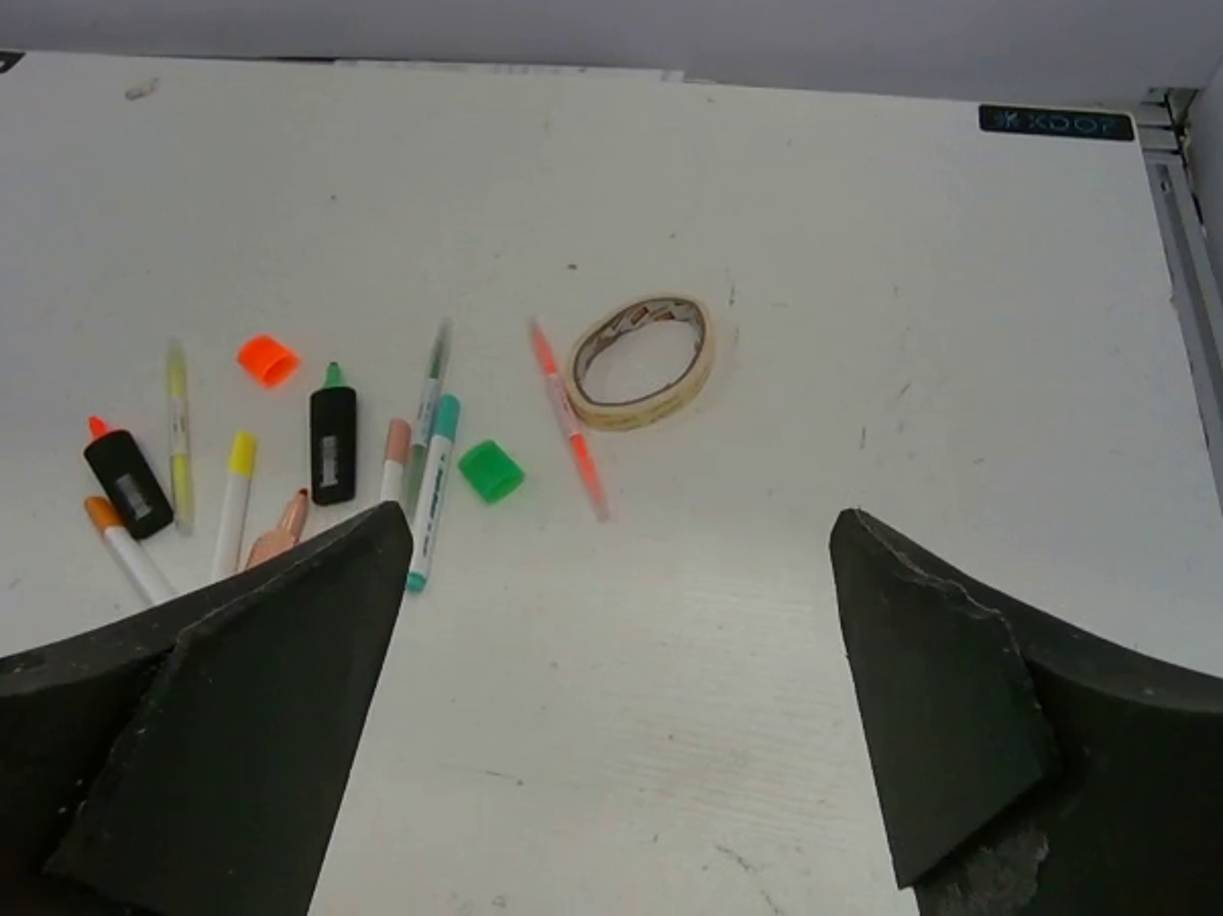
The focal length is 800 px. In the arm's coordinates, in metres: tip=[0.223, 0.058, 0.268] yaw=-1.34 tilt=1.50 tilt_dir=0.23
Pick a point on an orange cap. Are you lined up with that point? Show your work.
Orange cap: pixel (269, 361)
Spot straight below the gripper: (682, 799)
Offset right in the picture ≈ -0.256 m
Offset up in the picture ≈ 0.255 m
Picture right, in the arm's axes = (cos(yaw), sin(yaw)) = (cos(-1.34), sin(-1.34)) = (0.229, -0.973)
Picture up, in the arm's axes = (-sin(yaw), cos(yaw)) = (0.973, 0.229)
Move = offset right × picture right + offset up × picture up = -0.256 × (0.229, -0.973) + 0.255 × (0.973, 0.229) = (0.189, 0.307) m
New position = tip + move = (0.223, 0.058) + (0.189, 0.307) = (0.412, 0.365) m
Distance to move = √(0.189² + 0.307²) = 0.361 m
Lined up (within 0.02 m)? 0.361 ≥ 0.02, so no
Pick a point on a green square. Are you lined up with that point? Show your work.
Green square: pixel (495, 477)
Spot straight below the gripper: (682, 799)
Offset right in the picture ≈ -0.100 m
Offset up in the picture ≈ 0.164 m
Picture right, in the arm's axes = (cos(yaw), sin(yaw)) = (cos(-1.34), sin(-1.34)) = (0.229, -0.973)
Picture up, in the arm's axes = (-sin(yaw), cos(yaw)) = (0.973, 0.229)
Move = offset right × picture right + offset up × picture up = -0.100 × (0.229, -0.973) + 0.164 × (0.973, 0.229) = (0.137, 0.135) m
New position = tip + move = (0.223, 0.058) + (0.137, 0.135) = (0.360, 0.193) m
Distance to move = √(0.137² + 0.135²) = 0.192 m
Lined up (within 0.02 m)? 0.192 ≥ 0.02, so no
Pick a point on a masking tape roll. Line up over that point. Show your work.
Masking tape roll: pixel (621, 416)
Spot straight below the gripper: (682, 799)
Offset right in the picture ≈ -0.031 m
Offset up in the picture ≈ 0.202 m
Picture right, in the arm's axes = (cos(yaw), sin(yaw)) = (cos(-1.34), sin(-1.34)) = (0.229, -0.973)
Picture up, in the arm's axes = (-sin(yaw), cos(yaw)) = (0.973, 0.229)
Move = offset right × picture right + offset up × picture up = -0.031 × (0.229, -0.973) + 0.202 × (0.973, 0.229) = (0.189, 0.076) m
New position = tip + move = (0.223, 0.058) + (0.189, 0.076) = (0.412, 0.134) m
Distance to move = √(0.189² + 0.076²) = 0.204 m
Lined up before moving (within 0.02 m)? 0.204 ≥ 0.02, so no
